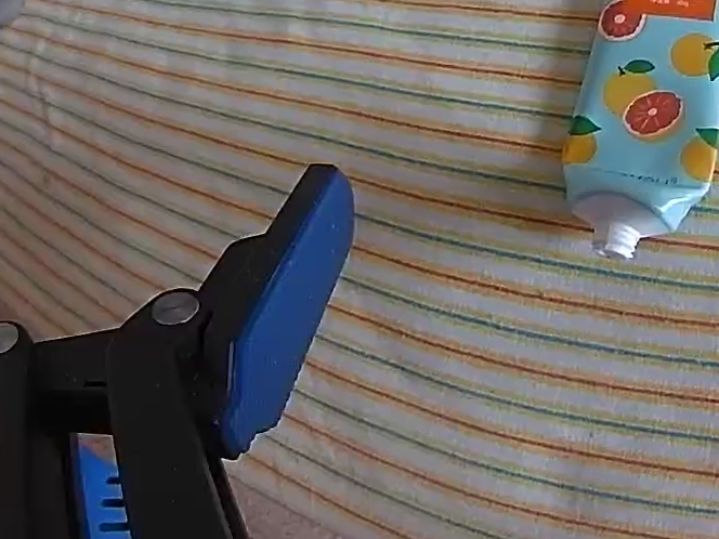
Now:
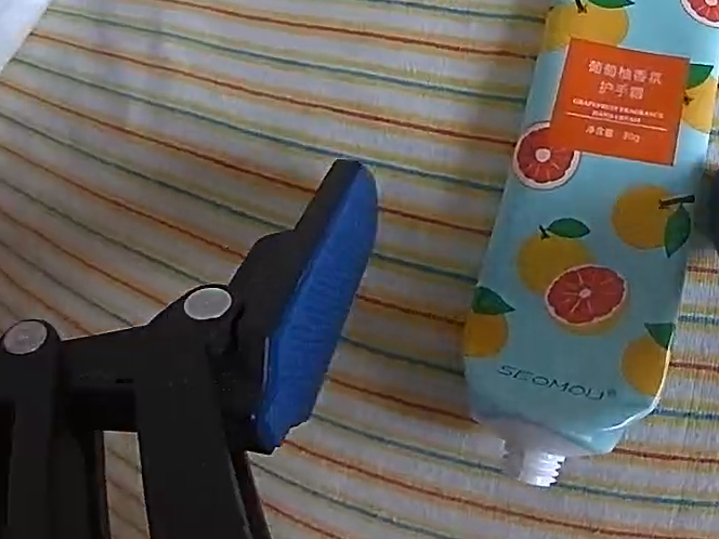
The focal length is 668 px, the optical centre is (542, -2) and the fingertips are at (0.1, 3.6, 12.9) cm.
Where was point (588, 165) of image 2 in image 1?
[652, 23]
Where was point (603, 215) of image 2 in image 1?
[664, 56]
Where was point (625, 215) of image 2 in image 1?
[679, 55]
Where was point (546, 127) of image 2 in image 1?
[621, 0]
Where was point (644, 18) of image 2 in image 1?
out of view
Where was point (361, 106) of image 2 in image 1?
[483, 3]
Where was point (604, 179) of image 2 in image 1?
[664, 31]
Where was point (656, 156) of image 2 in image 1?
[701, 14]
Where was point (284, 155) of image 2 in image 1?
[423, 43]
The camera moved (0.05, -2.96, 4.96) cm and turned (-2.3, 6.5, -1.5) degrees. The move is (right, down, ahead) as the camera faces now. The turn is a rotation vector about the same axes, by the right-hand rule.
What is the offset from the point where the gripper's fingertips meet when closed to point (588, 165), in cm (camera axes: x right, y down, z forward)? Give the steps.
In image 1: (652, 23)
Lens distortion: small
With the camera's turn undone = (652, 23) rotated by (2.3, -6.5, 1.5) degrees = (575, -2)
Shift in y = -2 - 165 = -167 px
Pixels from centre = -2 - (-2) = 0 px
Depth = (focal length * move down - pixels from centre * move ahead) / shift = (668 * (-2.96) - 0 * 4.96) / (-167) = (-1977.28 - 0) / (-167) = -1977.28 / (-167) = 11.8 cm
Right of the camera = (x - centre x) * depth / focal length = (588 - 542) * 11.8 / 668 = 0.8 cm
Down from the camera = (y - centre y) * depth / focal length = (165 - (-2)) * 11.8 / 668 = 3.0 cm
From the fingertips = (right, down, depth) - fingertips = (0.8, 3.0, 11.8) - (0.1, 3.6, 12.9) = (0.7, -0.6, -1.1) cm
Between the fingers? yes
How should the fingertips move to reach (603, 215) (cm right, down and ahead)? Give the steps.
In image 1: (664, 56)
Lens distortion: small
With the camera's turn undone = (664, 56) rotated by (2.3, -6.5, 1.5) degrees = (586, 31)
Shift in y = 31 - 215 = -184 px
Pixels from centre = 31 - (-2) = 33 px
Depth = (focal length * move down - pixels from centre * move ahead) / shift = (668 * (-2.96) - 33 * 4.96) / (-184) = (-1977.28 - 163.68) / (-184) = -2140.96 / (-184) = 11.6 cm
Right of the camera = (x - centre x) * depth / focal length = (603 - 542) * 11.6 / 668 = 1.1 cm
Down from the camera = (y - centre y) * depth / focal length = (215 - (-2)) * 11.6 / 668 = 3.8 cm
From the fingertips = (right, down, depth) - fingertips = (1.1, 3.8, 11.6) - (0.1, 3.6, 12.9) = (1.0, 0.2, -1.3) cm
Between the fingers? yes
